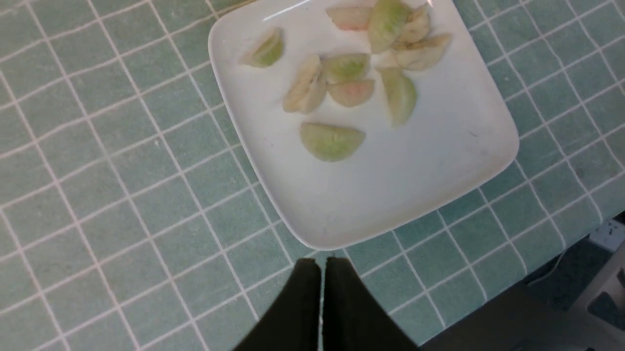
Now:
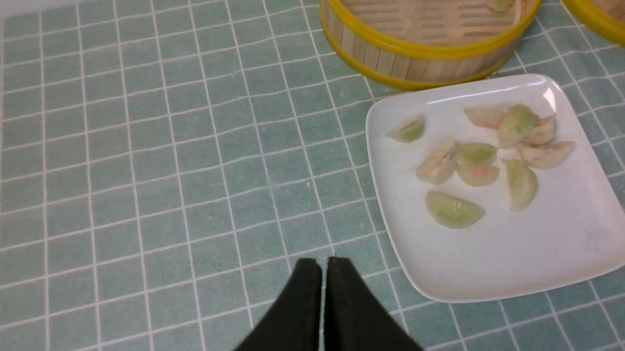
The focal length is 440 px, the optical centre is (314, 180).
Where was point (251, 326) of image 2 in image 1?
[126, 328]
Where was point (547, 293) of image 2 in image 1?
[438, 210]
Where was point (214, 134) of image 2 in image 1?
[12, 102]
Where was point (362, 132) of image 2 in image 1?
[208, 63]
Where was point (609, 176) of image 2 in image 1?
[489, 64]
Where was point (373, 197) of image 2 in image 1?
[238, 143]
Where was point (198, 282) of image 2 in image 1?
[47, 295]
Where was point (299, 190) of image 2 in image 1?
[147, 154]
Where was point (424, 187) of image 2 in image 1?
[295, 120]
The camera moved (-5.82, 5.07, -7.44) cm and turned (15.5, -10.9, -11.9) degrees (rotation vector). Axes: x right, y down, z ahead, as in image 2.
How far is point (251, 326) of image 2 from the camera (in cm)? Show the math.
Match in image 1: (126, 328)
Lens distortion: small
With the camera's turn undone = (126, 328) rotated by (-15.5, 10.9, 11.9) degrees = (162, 422)
Parallax in y = 422 - 326 = 96 px
Pixels from centre = 422 - 180 = 242 px
Depth = (focal length · move down - pixels from centre · move ahead) / parallax = (440 · 5.07 - 242 · (-7.44)) / 96 = (2230.8 - (-1800.48)) / 96 = 4031.28 / 96 = 42.0 cm
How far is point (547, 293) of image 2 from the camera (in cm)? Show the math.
Match in image 1: (438, 210)
Lens distortion: small
With the camera's turn undone = (438, 210) rotated by (-15.5, 10.9, 11.9) degrees = (523, 381)
Parallax in y = 381 - 293 = 88 px
Pixels from centre = 381 - 180 = 201 px
Depth = (focal length · move down - pixels from centre · move ahead) / parallax = (440 · 5.07 - 201 · (-7.44)) / 88 = (2230.8 - (-1495.44)) / 88 = 3726.24 / 88 = 42.3 cm
